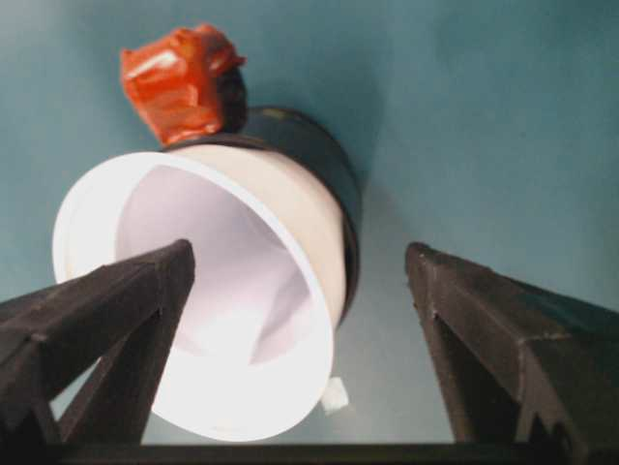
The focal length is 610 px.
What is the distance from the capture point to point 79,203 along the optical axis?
14.9cm

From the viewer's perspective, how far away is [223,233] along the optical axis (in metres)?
0.208

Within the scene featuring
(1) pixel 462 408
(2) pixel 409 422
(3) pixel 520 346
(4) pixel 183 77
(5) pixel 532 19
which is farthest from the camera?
(2) pixel 409 422

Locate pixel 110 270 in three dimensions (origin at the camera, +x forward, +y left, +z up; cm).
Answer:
(9.5, 3.3, -0.2)

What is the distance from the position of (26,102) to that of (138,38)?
0.170ft

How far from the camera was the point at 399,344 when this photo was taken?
0.830ft

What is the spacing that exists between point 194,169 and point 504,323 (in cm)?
8.2

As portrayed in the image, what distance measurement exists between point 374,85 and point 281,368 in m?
0.105

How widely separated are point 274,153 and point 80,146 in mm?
110

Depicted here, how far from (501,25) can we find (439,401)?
153 millimetres

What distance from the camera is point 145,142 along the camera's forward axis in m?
0.230

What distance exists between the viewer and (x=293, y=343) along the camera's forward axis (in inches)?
7.24

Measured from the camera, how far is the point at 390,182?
8.95 inches

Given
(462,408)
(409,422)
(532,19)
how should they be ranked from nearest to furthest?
(462,408) → (532,19) → (409,422)

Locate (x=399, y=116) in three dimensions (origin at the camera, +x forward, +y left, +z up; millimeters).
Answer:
(218, -28, 52)

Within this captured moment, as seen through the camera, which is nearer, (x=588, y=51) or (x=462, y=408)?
(x=462, y=408)

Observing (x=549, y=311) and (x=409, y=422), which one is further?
(x=409, y=422)

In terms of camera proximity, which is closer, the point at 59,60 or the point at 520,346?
the point at 520,346

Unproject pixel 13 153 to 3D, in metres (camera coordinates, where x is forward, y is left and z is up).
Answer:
(0.235, 0.121, 0.042)

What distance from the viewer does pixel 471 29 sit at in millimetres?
205

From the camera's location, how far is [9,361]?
0.202 ft

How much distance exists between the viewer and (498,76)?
210 mm

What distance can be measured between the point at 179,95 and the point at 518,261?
14.6 cm
